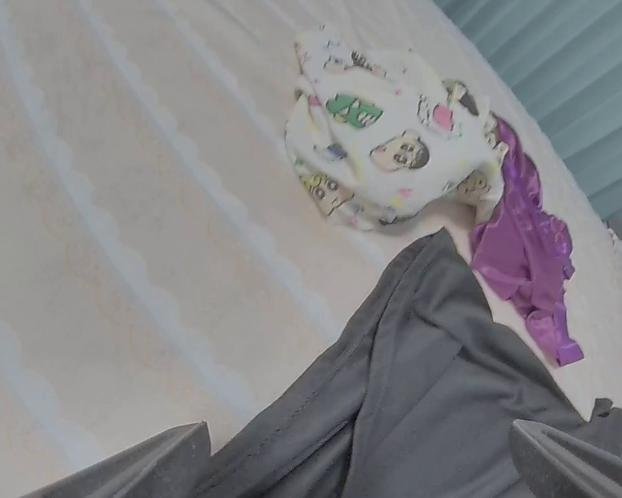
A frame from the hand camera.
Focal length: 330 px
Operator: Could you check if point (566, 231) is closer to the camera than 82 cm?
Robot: Yes
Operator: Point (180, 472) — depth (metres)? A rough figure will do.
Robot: 0.08 m
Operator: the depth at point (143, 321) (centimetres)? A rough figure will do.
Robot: 16 cm
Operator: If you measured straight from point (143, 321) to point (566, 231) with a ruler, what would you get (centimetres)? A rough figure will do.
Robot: 52 cm
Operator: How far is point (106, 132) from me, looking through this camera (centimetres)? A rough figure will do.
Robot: 20 cm
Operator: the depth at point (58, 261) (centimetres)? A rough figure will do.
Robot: 15 cm
